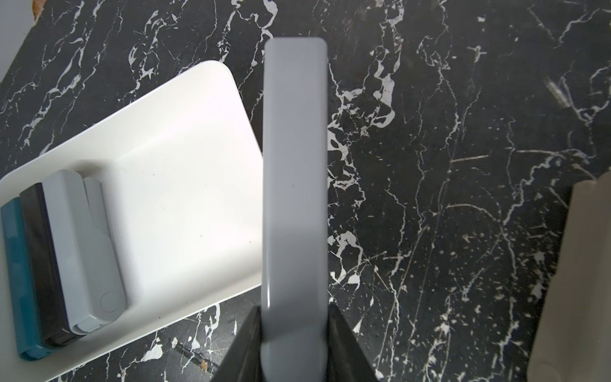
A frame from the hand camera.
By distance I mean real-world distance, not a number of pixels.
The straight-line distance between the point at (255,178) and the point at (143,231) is 12.7 cm.
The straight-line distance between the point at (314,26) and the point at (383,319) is 26.9 cm.
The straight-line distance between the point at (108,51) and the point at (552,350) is 51.1 cm.
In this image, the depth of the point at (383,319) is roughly 16.3 cm.
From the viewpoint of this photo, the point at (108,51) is 28.4 cm away.
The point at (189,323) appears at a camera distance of 19.1 cm.
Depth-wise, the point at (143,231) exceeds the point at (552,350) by 8.7 cm.
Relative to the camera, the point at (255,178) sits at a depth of 20.6 cm.
